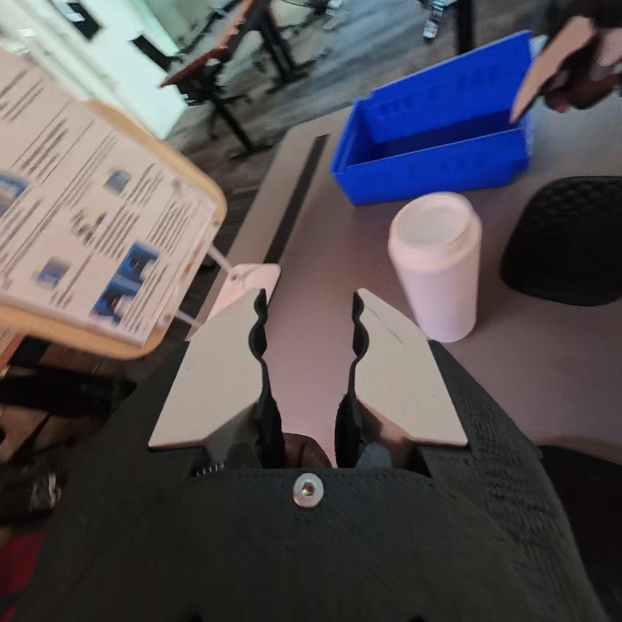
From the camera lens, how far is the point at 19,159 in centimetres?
31.7

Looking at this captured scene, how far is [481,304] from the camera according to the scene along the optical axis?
35.5cm

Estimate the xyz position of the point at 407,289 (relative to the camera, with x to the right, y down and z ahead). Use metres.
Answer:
(0.101, -0.023, 0.273)

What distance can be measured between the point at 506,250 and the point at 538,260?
0.128ft

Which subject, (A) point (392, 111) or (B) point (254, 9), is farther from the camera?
(B) point (254, 9)

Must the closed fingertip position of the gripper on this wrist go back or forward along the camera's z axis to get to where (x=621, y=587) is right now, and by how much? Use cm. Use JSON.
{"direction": "forward", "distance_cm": 5.8}

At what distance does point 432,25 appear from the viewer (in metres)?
1.88

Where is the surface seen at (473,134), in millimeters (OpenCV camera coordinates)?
(299, -325, 481)

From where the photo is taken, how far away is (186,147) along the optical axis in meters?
3.53

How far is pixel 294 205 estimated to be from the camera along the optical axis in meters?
0.66

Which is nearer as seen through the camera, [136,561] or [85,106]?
[136,561]

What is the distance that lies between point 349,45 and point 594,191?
3.22 m

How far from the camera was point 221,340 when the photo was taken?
9.2cm

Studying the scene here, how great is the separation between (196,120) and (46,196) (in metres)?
4.65

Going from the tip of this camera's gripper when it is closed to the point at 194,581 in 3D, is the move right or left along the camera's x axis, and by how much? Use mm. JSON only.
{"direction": "left", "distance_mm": 17}

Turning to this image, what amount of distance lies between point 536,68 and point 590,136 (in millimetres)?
221

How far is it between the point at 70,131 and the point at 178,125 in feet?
16.62

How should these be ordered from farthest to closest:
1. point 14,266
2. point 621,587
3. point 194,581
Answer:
point 14,266
point 621,587
point 194,581

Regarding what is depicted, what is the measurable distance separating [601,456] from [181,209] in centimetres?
61.7

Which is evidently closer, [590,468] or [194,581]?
[194,581]

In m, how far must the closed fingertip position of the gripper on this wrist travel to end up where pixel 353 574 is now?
0.12

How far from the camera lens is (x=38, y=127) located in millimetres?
329

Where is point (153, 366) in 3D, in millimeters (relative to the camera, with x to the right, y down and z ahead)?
(-1092, 382, 1805)

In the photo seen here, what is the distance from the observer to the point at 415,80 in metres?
0.48

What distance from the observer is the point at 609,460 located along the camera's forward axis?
0.802 ft

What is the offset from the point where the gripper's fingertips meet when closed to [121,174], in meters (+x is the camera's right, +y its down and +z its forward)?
(-0.280, -0.193, 0.243)

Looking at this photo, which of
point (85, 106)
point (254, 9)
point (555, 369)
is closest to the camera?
point (555, 369)
